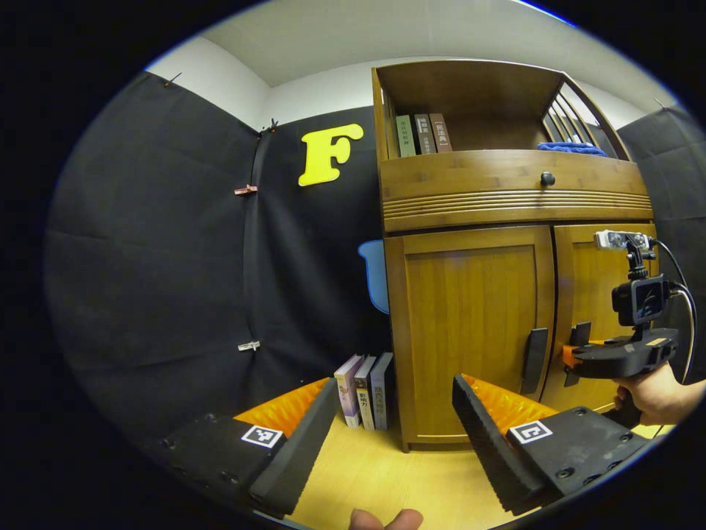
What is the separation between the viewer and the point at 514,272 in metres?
0.293

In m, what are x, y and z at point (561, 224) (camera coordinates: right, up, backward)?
(0.316, 0.076, -0.252)

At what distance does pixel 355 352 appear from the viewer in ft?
2.702

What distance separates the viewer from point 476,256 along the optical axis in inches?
12.44

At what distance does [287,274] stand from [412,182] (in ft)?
2.181

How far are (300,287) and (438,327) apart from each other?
622mm

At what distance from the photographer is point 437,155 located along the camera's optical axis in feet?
1.094

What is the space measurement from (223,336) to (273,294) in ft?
0.918

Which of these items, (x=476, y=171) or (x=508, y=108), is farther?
(x=508, y=108)

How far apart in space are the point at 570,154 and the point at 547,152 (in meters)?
0.049

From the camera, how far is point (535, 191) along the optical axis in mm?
265

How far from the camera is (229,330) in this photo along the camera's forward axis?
2.590 ft

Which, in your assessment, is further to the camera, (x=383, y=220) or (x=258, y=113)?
(x=258, y=113)

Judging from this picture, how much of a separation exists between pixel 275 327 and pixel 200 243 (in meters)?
0.471

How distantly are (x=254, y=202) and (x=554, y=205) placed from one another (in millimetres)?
1017

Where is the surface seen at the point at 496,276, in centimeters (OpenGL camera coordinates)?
(21.4, -1.9, -30.5)

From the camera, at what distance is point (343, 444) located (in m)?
0.459

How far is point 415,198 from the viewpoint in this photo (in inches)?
13.60

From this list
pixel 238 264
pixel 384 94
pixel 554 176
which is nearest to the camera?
pixel 554 176

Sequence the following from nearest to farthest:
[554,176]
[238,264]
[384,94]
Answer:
1. [554,176]
2. [384,94]
3. [238,264]

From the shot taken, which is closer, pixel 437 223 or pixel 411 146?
pixel 437 223

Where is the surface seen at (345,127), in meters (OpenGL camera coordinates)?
(-0.060, 0.677, -0.870)

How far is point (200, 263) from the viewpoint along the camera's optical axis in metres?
0.711
